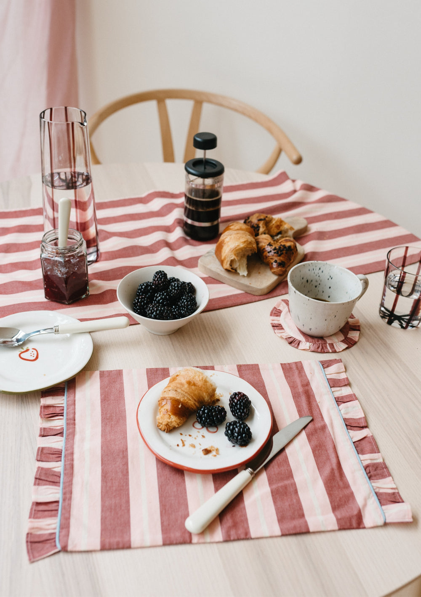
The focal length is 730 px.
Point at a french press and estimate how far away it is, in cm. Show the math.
Pixel: (203, 191)
Edge pixels: (201, 240), (206, 132)
Size in pixels = sqrt((206 - 201)^2 + (240 - 132)^2) = 108 px
Physical size ≈ 19.9 cm
Distance from the camera = focal length * physical size / size in pixels = 730 * 19.9 / 108 = 134.5 cm
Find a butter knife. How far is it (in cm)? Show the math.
Pixel: (242, 477)
Edge pixels: (188, 530), (311, 416)
Size in pixels = sqrt((311 - 188)^2 + (530 - 416)^2) = 168 px
Physical size ≈ 19.9 cm
Distance from the camera = focal length * physical size / size in pixels = 730 * 19.9 / 168 = 86.5 cm
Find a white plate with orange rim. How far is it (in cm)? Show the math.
Pixel: (206, 439)
Edge pixels: (142, 437), (272, 423)
Size in pixels = sqrt((272 - 142)^2 + (437 - 423)^2) = 131 px
Physical size ≈ 16.5 cm
Distance from the camera = focal length * physical size / size in pixels = 730 * 16.5 / 131 = 91.9 cm
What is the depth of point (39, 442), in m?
0.913
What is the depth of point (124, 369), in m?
1.027
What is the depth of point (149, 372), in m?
1.023
